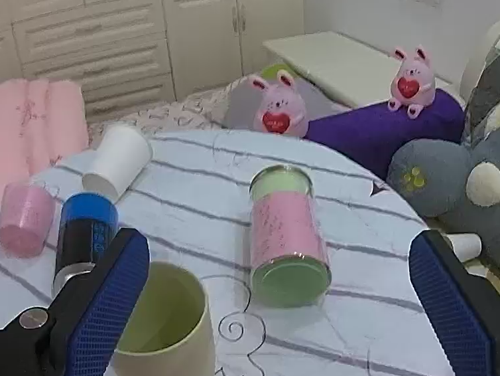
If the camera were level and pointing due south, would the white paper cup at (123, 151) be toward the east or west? East
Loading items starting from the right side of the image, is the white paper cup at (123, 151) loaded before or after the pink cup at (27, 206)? Before
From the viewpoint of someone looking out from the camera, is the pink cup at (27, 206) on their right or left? Left
